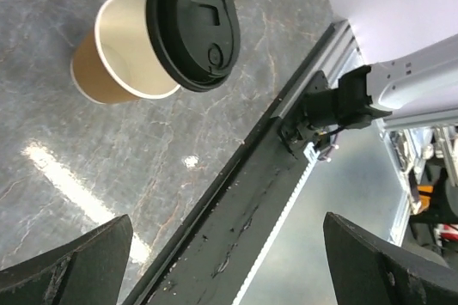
- remaining stroke from the jaw tips to the cup seen at (101,77): 0.164 metres
- the black lid seen at (193,28) side relative to gripper (left/right): Left
- the cup seen at (101,77) lateral side relative to the gripper: Left
